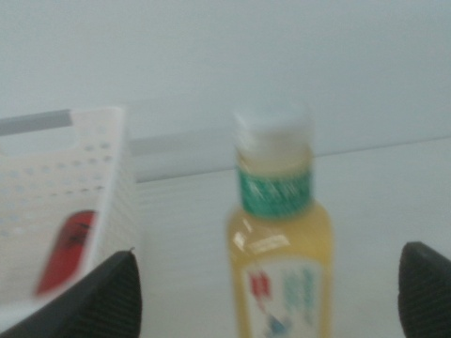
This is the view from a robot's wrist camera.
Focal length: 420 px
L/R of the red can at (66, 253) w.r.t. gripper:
left
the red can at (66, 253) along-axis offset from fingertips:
9.6 inches
